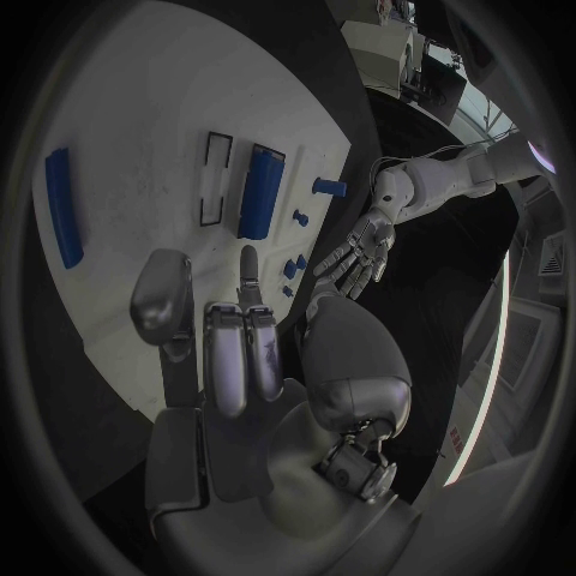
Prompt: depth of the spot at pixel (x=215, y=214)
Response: The spot at pixel (x=215, y=214) sits about 0.118 metres away.

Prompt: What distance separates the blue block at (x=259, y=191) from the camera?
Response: 0.121 metres or so.

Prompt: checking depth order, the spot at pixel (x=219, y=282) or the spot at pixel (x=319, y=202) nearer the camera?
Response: The spot at pixel (x=219, y=282).

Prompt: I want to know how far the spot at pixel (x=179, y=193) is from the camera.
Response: Approximately 0.095 metres.

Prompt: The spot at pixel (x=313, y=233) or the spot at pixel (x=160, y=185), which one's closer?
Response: The spot at pixel (x=160, y=185), it seems.

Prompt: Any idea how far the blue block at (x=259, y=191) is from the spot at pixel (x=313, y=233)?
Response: Close to 0.216 metres.

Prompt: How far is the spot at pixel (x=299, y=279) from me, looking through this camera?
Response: Approximately 0.391 metres.

